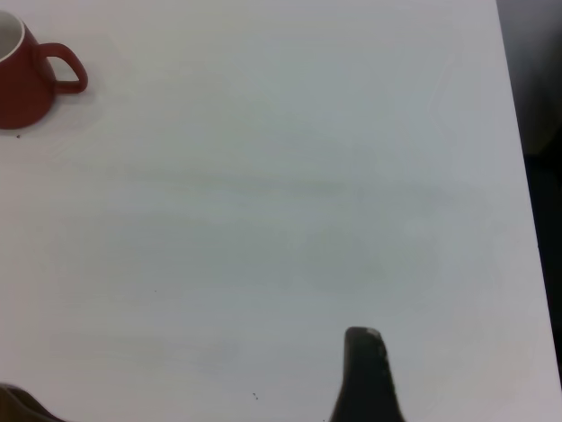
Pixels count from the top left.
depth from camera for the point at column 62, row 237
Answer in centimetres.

51.0 centimetres

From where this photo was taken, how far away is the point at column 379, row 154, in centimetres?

56.3 centimetres

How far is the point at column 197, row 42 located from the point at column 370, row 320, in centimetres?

36.9 centimetres

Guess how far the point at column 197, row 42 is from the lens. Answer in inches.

24.8 inches

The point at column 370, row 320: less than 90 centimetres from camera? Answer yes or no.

Yes

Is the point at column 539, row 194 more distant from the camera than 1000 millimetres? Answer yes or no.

No

